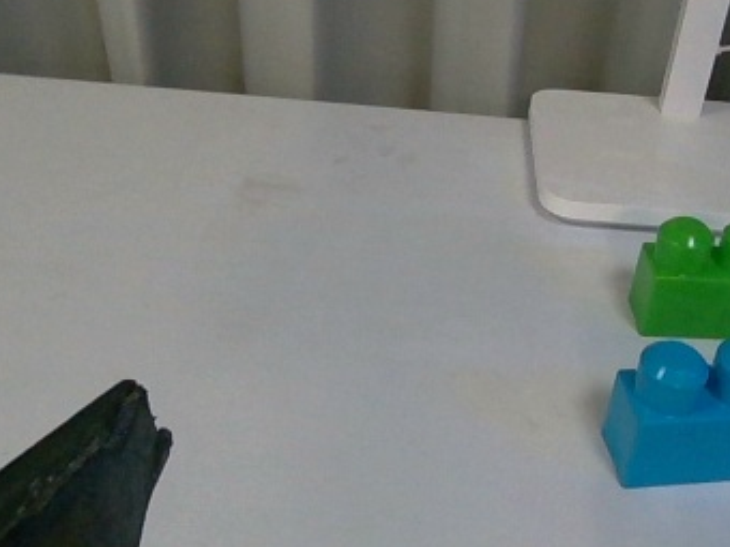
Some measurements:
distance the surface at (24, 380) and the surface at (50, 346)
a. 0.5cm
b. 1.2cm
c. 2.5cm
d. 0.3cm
c. 2.5cm
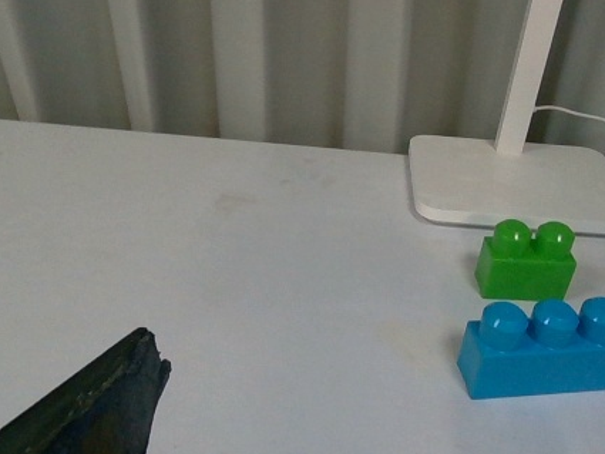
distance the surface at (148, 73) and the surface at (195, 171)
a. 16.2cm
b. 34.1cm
a. 16.2cm
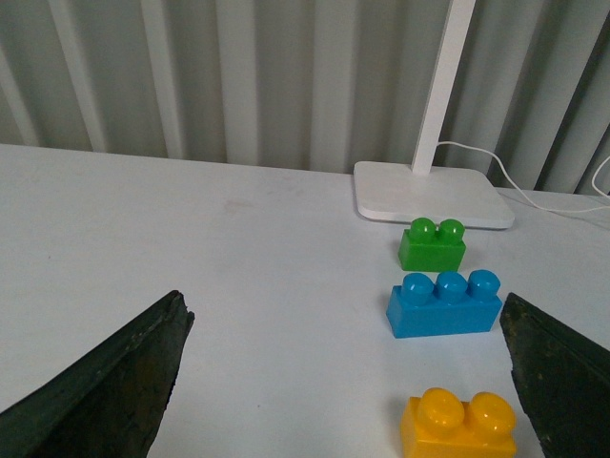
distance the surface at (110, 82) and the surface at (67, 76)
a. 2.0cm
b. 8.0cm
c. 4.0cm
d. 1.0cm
b. 8.0cm
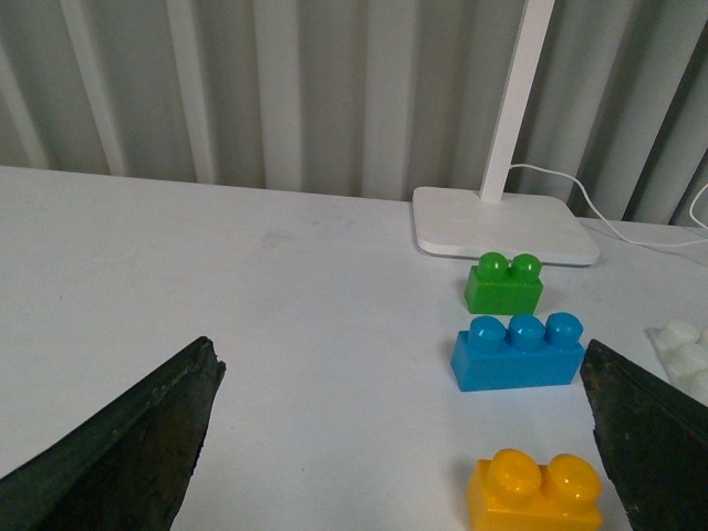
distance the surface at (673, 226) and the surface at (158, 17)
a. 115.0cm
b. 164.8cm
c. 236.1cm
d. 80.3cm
d. 80.3cm
